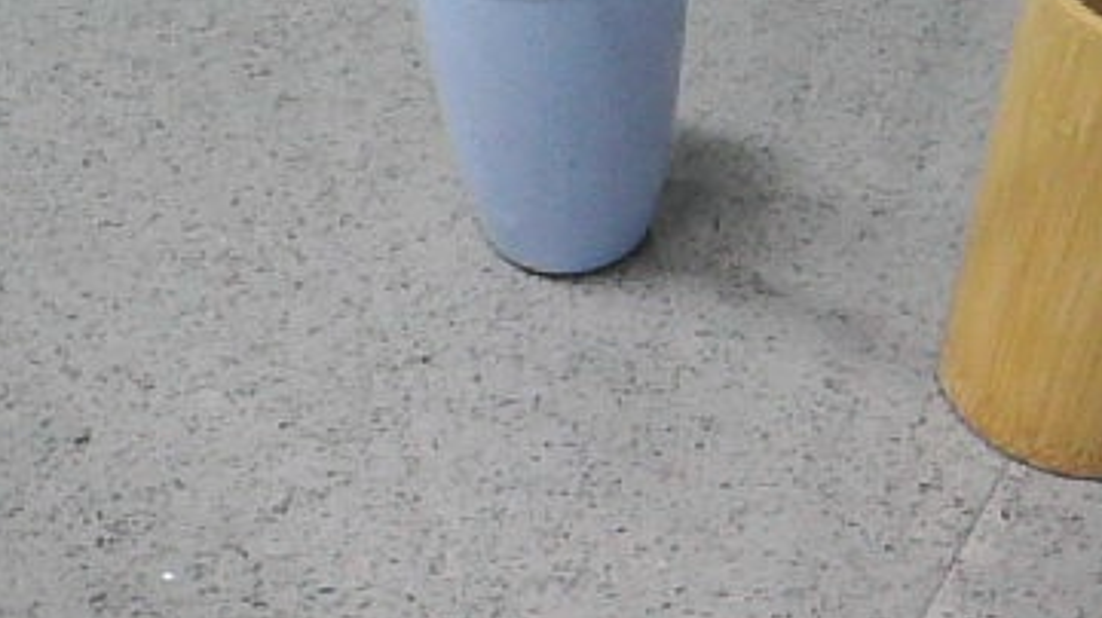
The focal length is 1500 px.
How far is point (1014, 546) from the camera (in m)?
0.40
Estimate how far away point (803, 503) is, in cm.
41.0
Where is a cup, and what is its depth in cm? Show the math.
Position in the image: (555, 74)
Opposite edges: (436, 81), (685, 31)
Apparent size = √((685 - 436)² + (81 - 31)²) = 254 px
Actual size ≈ 7.1 cm
Distance = focal length × actual size / apparent size = 1500 × 7.1 / 254 = 41.9 cm
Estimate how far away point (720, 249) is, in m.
0.48
